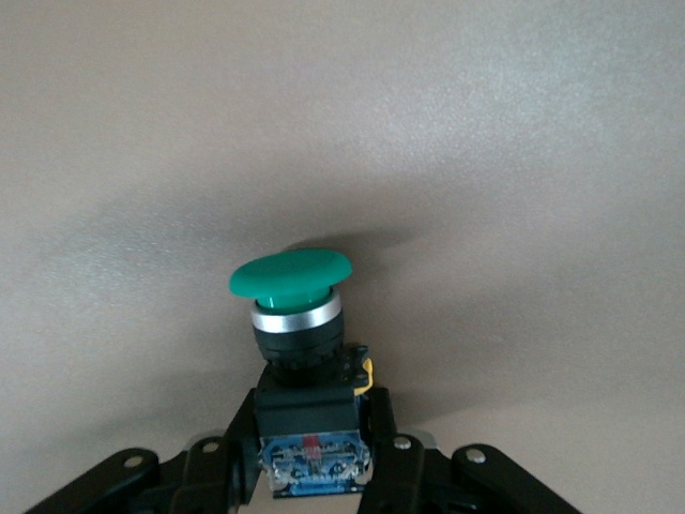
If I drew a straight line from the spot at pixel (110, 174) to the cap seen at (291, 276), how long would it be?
8.1 centimetres.

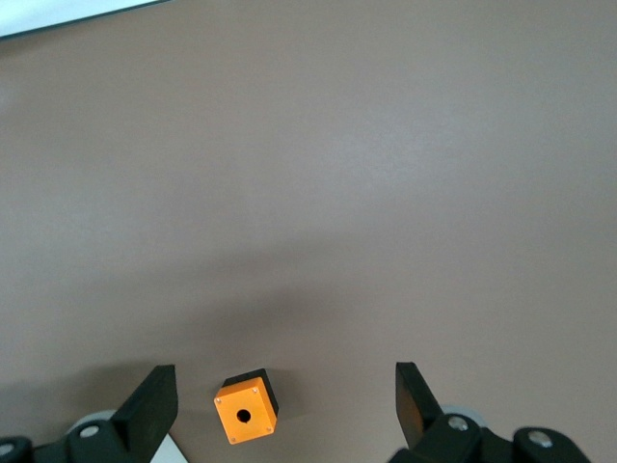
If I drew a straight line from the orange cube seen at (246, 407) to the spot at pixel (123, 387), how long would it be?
23.6 centimetres.

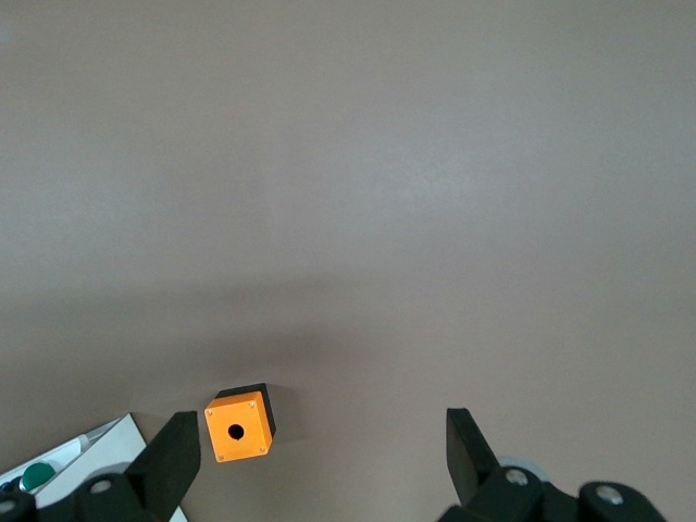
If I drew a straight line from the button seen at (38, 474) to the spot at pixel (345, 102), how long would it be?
65.6 centimetres.

